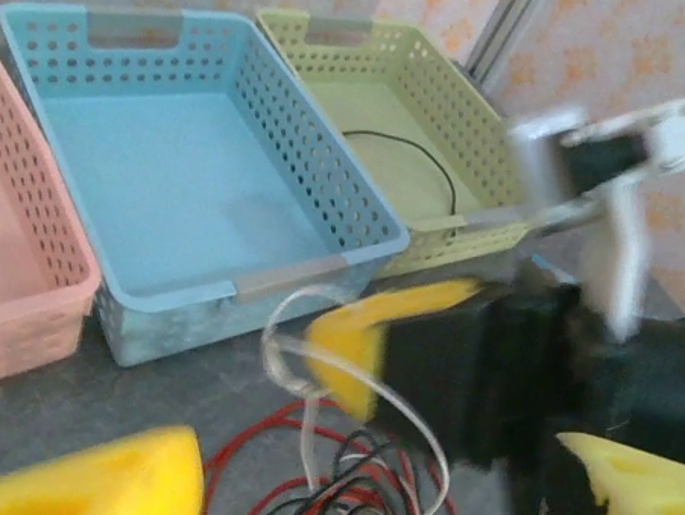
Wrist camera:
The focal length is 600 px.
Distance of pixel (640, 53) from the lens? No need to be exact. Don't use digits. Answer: seventy centimetres
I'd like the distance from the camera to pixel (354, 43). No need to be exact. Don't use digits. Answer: sixty-six centimetres
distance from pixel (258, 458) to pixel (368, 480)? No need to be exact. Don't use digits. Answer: seven centimetres
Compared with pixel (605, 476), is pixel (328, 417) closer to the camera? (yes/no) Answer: no
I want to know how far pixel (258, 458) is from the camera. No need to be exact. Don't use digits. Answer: thirty-eight centimetres
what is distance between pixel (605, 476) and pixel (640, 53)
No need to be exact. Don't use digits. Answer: seventy-six centimetres
